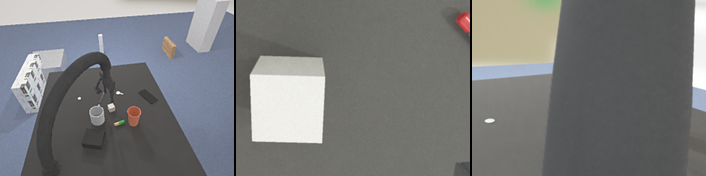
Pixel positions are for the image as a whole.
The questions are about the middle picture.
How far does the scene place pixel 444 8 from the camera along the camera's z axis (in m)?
0.211

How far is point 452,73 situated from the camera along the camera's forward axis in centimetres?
22.6

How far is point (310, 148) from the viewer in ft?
0.765

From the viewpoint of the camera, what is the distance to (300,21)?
7.98 inches

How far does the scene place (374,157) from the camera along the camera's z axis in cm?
24.2

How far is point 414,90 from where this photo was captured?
0.746ft

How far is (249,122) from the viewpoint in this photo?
22.1 centimetres

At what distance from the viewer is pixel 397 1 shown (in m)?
0.206
